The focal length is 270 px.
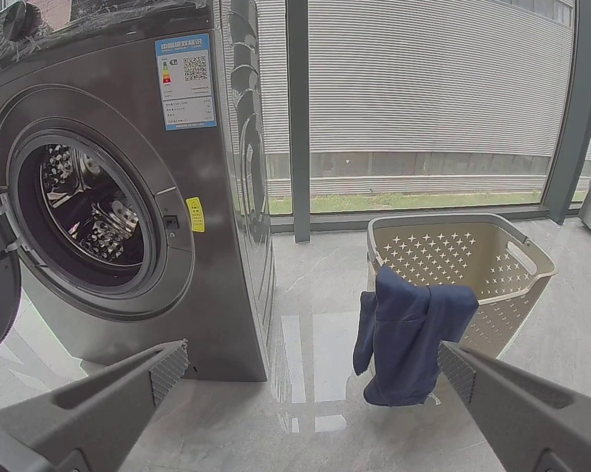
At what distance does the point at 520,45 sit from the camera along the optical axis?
0.807m

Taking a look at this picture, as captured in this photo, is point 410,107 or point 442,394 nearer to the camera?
point 442,394

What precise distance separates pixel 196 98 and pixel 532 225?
1.683 meters

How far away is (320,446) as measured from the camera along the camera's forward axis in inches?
19.63

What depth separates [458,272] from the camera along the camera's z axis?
681mm

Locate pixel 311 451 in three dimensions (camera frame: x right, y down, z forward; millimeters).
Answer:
(29, 458, 491)

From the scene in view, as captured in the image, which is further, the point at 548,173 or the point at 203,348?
the point at 548,173

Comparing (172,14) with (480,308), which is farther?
(480,308)

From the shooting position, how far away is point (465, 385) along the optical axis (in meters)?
0.082

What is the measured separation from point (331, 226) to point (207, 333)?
804 millimetres

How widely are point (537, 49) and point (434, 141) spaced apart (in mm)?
740

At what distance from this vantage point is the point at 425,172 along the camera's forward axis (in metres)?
1.164

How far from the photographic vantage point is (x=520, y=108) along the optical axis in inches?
38.55

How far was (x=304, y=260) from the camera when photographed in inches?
41.36

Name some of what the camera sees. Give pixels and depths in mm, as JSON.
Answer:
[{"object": "garment", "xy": [409, 334], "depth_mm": 395}, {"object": "basket", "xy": [473, 257], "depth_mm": 648}]

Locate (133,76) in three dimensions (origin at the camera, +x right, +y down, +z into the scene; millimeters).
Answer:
(-197, -186, 261)

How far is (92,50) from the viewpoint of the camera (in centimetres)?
23.8

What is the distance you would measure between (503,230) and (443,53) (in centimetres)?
79.4
